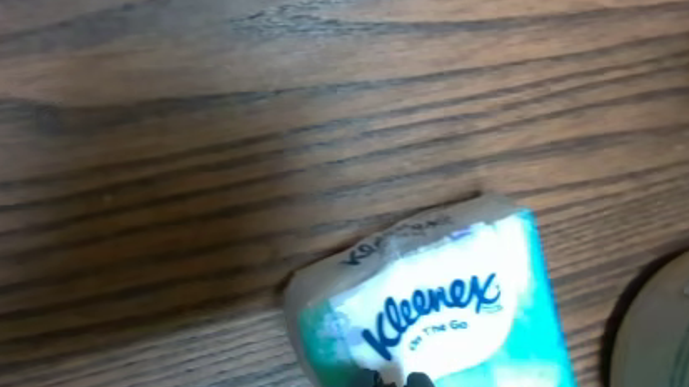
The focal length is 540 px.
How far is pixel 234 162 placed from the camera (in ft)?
0.378

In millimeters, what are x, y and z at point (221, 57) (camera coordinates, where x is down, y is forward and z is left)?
(-27, 112, 25)

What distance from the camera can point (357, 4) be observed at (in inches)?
4.58

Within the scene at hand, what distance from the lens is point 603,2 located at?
0.419 feet

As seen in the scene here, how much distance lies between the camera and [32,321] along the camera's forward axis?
11.1 centimetres

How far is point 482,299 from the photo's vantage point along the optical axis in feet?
0.334

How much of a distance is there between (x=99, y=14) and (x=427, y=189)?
7.5cm

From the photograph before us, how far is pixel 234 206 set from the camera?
0.381 feet

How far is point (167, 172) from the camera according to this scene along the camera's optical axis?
0.370 ft

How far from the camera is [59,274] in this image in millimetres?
111

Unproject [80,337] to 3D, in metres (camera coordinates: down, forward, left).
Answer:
(0.029, 0.113, 0.053)

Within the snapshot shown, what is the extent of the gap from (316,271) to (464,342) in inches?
1.32

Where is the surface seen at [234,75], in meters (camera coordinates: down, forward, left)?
(-0.024, 0.113, 0.022)

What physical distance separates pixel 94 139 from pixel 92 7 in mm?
25

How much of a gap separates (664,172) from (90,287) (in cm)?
14.0

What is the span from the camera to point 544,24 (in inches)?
4.94

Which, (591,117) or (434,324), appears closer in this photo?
(434,324)

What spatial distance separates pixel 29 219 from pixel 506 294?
0.093 meters

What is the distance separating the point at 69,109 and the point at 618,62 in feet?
0.406

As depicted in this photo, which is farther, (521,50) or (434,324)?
(521,50)

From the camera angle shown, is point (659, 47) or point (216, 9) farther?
point (659, 47)
